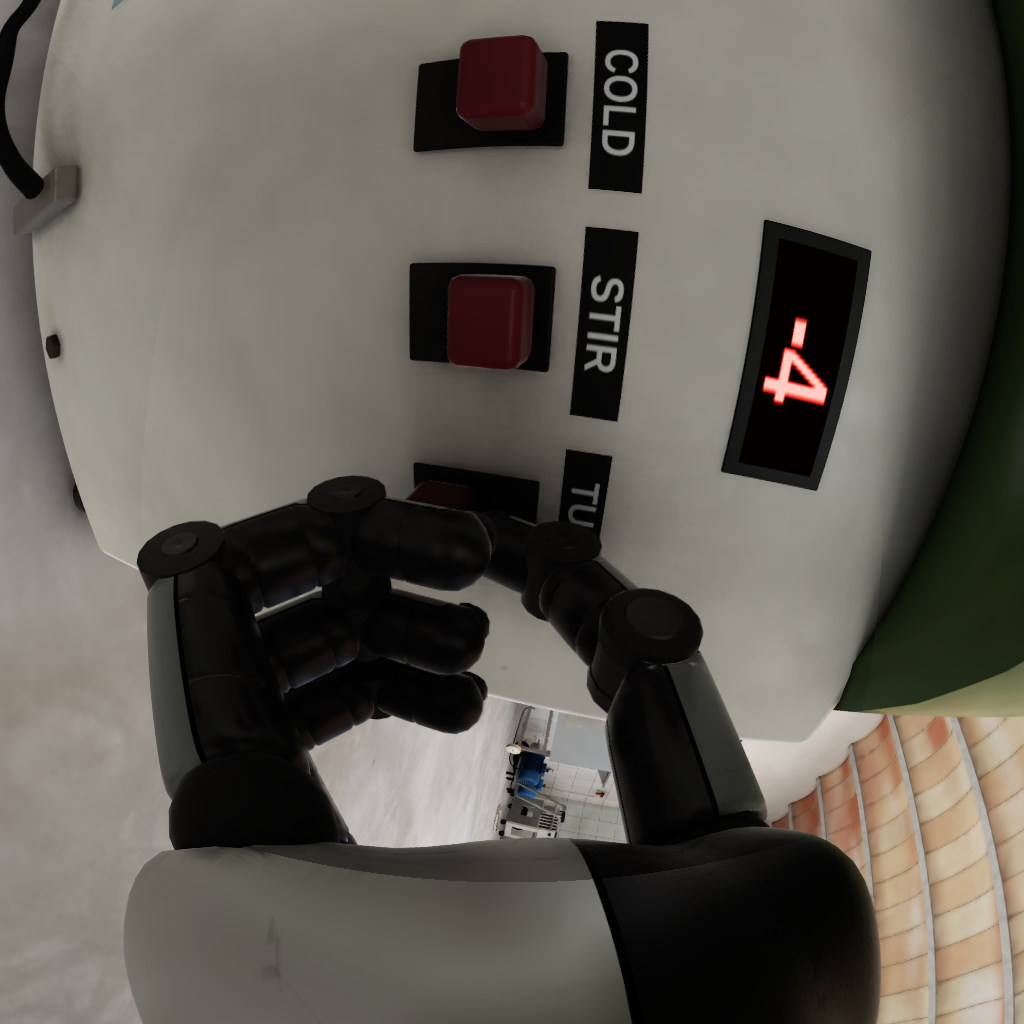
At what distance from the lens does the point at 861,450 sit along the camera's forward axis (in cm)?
10.5

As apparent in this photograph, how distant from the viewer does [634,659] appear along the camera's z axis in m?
0.084

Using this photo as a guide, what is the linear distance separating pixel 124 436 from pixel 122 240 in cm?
9.9

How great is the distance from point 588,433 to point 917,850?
13.336ft

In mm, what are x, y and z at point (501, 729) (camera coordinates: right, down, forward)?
(-67, 1383, 2784)

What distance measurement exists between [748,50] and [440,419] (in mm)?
136

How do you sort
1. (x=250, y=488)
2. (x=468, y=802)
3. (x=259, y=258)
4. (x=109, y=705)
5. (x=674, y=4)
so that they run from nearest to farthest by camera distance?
1. (x=674, y=4)
2. (x=259, y=258)
3. (x=250, y=488)
4. (x=109, y=705)
5. (x=468, y=802)

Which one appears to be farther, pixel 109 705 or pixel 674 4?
pixel 109 705

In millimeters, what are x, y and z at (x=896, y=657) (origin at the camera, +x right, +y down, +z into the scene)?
(124, 47, 112)

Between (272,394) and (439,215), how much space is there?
0.084 meters

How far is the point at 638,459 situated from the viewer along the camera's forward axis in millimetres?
126

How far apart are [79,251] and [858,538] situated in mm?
349

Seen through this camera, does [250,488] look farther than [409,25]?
Yes

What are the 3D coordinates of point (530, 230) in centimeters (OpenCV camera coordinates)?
(0.5, -7.0, 10.4)

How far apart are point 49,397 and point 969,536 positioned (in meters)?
0.492

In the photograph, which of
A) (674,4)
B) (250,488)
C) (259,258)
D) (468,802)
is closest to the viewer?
(674,4)

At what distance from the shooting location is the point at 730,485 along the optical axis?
0.399 ft

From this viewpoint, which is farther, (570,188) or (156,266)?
(156,266)

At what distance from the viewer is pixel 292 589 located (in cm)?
7.8

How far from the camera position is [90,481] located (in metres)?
0.214

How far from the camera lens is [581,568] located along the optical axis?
0.350ft

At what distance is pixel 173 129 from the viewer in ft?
0.336

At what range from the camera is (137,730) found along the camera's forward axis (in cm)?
32.6
